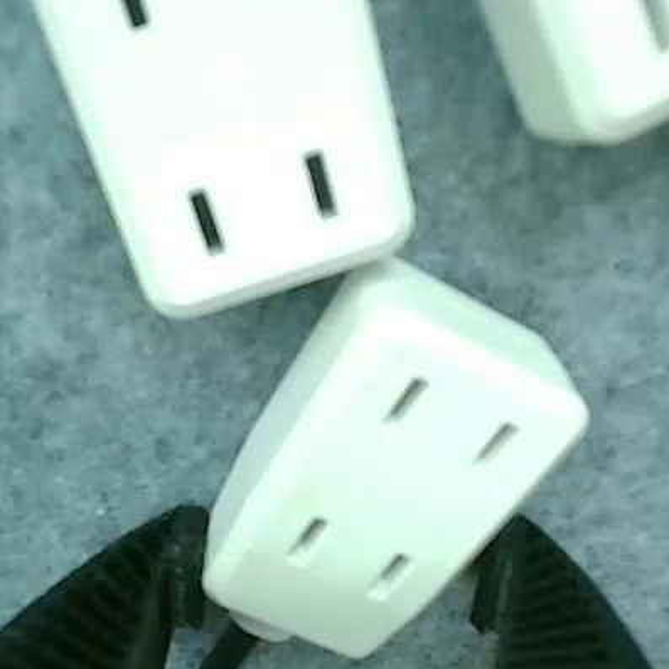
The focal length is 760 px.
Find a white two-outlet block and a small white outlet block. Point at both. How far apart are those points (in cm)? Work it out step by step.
White two-outlet block: pixel (233, 105), depth ≈ 7.3 cm
Small white outlet block: pixel (604, 61), depth ≈ 7.1 cm
Difference in the image plane ≈ 3.5 cm
Depth difference = 7.3 − 7.1 = 0.2 cm
Straight-line distance = √(difference in the image plane² + depth difference²) = √(3.5² + 0.2²) = 3.5 cm
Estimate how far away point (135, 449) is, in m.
0.110
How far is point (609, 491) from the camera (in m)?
0.113
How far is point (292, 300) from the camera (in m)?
0.101
